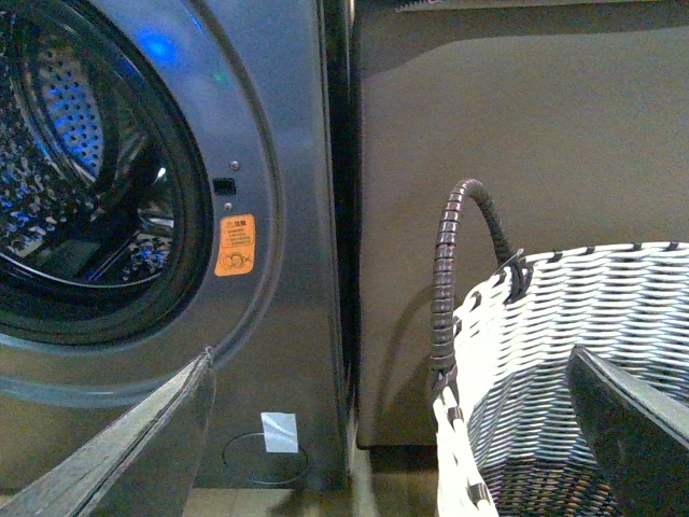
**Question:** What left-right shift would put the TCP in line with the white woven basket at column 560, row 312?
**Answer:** Right by 18 cm

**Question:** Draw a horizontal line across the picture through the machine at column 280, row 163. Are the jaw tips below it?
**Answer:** Yes

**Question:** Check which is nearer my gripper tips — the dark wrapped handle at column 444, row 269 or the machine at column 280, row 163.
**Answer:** The dark wrapped handle

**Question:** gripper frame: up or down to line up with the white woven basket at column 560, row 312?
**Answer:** Down

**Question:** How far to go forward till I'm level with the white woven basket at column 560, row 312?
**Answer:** 22 cm

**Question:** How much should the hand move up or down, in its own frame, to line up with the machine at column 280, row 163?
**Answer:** Down by 3 cm

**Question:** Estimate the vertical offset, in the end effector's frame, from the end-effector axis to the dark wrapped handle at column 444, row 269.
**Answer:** Down by 4 cm

